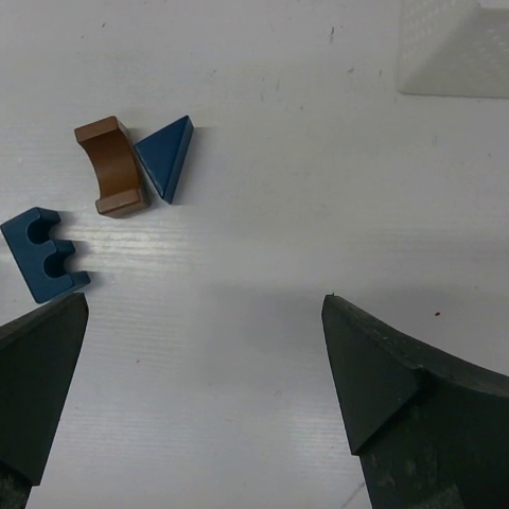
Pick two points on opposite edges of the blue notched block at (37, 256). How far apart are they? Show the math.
Actual size ≈ 3.7 cm
Endpoints: (18, 266), (70, 241)
Size in the image = sqrt((70 - 18)^2 + (266 - 241)^2) = 58 px
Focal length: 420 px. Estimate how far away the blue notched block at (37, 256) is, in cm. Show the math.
Distance from the camera = focal length * actual size / size in the image = 420 * 3.7 / 58 = 26.8 cm
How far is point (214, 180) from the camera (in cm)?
29.2
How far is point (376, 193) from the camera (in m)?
0.28
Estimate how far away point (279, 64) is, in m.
0.29
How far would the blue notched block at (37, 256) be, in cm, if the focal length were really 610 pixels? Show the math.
Distance from the camera = focal length * actual size / size in the image = 610 * 3.7 / 58 = 38.9 cm
